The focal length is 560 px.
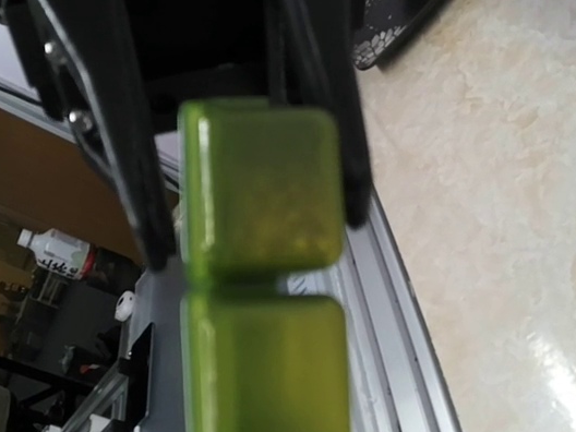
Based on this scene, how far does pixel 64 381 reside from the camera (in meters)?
3.062

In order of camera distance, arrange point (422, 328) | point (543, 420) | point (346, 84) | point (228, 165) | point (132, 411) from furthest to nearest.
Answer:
1. point (132, 411)
2. point (422, 328)
3. point (543, 420)
4. point (346, 84)
5. point (228, 165)

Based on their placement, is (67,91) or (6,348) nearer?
(67,91)

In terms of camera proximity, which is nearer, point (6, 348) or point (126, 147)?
point (126, 147)

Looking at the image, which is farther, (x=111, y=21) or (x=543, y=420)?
(x=543, y=420)

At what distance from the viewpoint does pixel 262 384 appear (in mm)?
74

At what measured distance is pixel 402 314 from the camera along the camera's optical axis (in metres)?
0.409

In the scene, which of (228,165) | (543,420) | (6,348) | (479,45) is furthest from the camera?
(6,348)

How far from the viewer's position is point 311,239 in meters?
0.080

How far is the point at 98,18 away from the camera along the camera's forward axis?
10.2cm

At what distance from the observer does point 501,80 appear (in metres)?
0.422

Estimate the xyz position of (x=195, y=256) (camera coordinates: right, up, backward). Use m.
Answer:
(-0.013, -0.006, -0.078)

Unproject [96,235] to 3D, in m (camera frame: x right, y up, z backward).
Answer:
(-0.582, -0.057, -1.636)

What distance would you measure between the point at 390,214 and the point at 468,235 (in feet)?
0.321

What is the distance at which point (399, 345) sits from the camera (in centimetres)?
39.7

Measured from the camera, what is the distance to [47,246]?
92.1 centimetres

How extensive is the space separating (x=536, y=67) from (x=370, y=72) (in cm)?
24.1

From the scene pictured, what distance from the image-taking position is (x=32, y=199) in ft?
5.016

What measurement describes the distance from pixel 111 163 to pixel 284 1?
0.049m

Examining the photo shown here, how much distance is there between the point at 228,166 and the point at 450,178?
0.374 m

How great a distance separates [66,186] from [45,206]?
108 millimetres

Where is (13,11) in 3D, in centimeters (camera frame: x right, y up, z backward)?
(-7.5, 5.7, -13.8)

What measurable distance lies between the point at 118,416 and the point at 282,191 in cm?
80.7
